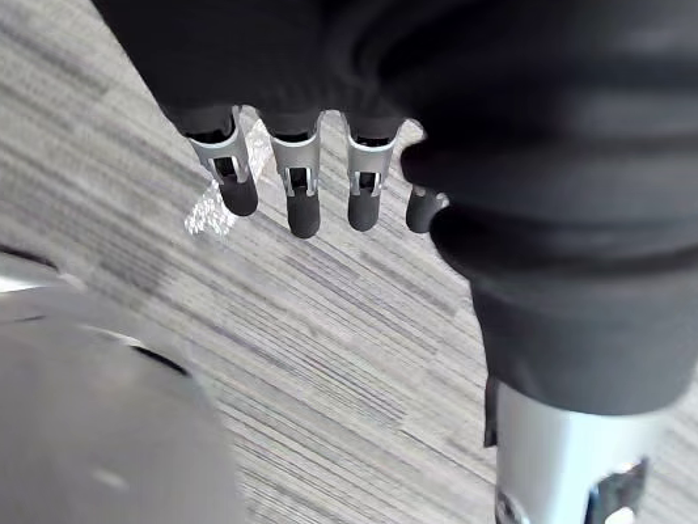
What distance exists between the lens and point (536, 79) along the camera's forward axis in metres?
0.05

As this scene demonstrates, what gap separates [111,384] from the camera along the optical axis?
251mm

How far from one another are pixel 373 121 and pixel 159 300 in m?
0.48

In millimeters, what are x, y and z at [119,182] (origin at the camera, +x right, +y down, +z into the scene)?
(-307, -105, 532)

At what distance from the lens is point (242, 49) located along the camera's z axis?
0.257ft

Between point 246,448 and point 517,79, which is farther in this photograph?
point 246,448

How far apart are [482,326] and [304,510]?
534mm

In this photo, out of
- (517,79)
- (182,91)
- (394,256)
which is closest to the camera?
(517,79)

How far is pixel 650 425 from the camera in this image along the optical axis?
6.9cm

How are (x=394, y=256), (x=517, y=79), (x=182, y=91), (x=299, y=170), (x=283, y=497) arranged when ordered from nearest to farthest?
(x=517, y=79)
(x=182, y=91)
(x=299, y=170)
(x=283, y=497)
(x=394, y=256)

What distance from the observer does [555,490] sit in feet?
0.24

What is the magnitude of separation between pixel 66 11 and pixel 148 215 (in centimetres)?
31.9

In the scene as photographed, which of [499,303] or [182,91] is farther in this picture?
[182,91]

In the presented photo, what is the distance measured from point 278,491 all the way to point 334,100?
533 mm

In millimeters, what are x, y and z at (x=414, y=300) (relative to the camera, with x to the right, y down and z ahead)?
(98, 60, 592)

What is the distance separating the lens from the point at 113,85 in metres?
0.56

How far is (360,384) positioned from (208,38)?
0.52 metres

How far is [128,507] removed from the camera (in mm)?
199

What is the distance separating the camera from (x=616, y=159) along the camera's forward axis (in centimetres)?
4.5

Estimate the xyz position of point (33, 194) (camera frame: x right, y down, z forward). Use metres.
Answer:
(-0.404, -0.085, 0.507)

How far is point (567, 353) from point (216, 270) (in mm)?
517

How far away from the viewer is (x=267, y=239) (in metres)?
0.56

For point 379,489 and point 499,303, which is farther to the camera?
point 379,489
